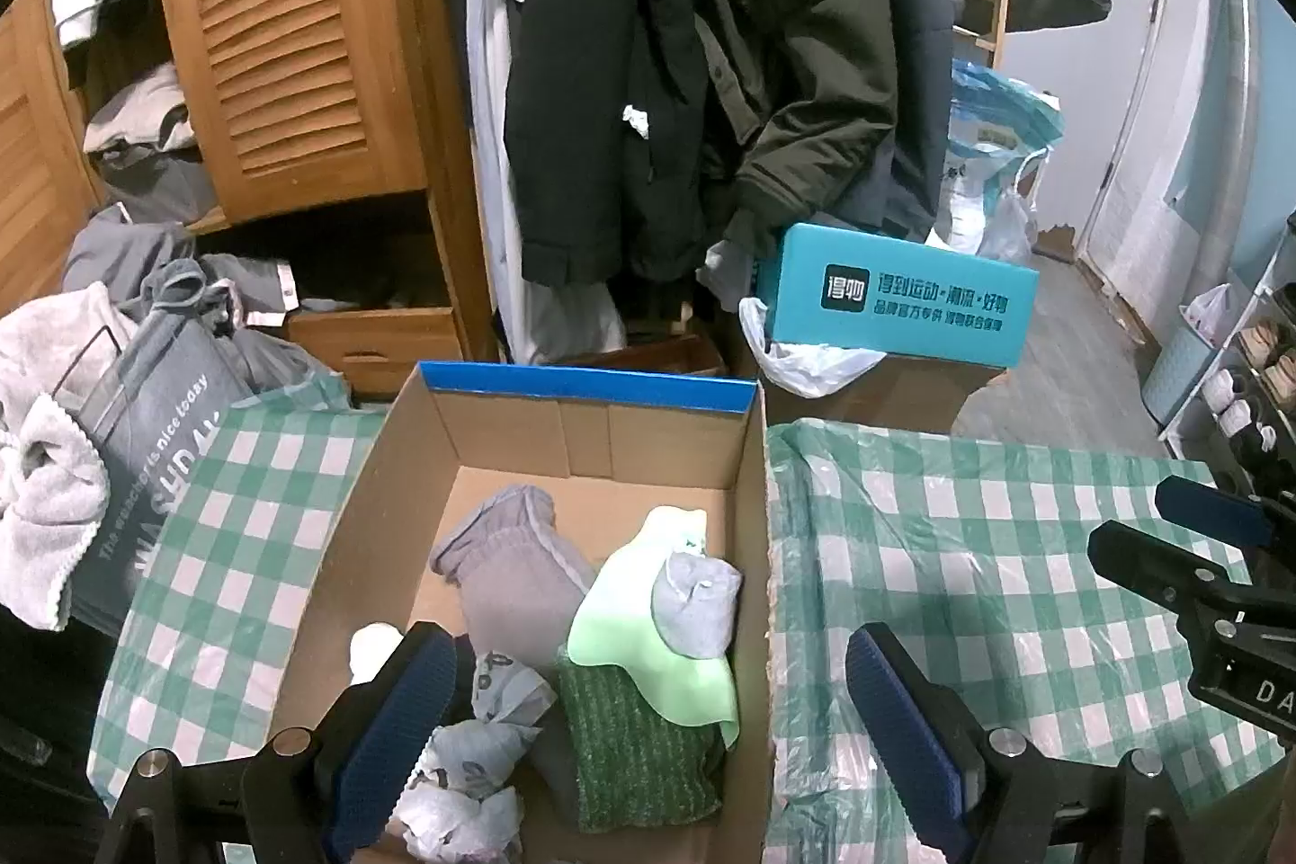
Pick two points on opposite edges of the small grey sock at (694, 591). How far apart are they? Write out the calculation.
Actual size ≈ 6.0 cm
Opposite edges: (684, 656), (701, 555)
Apparent size = sqrt((701 - 684)^2 + (656 - 555)^2) = 102 px
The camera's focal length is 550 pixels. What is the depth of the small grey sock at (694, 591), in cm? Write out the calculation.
Depth = focal length * actual size / apparent size = 550 * 6.0 / 102 = 32.4 cm
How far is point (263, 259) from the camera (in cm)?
76.7
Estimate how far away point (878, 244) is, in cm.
51.9
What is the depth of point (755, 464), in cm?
31.6
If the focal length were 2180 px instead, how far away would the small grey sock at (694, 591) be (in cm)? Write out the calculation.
Depth = focal length * actual size / apparent size = 2180 * 6.0 / 102 = 128.2 cm
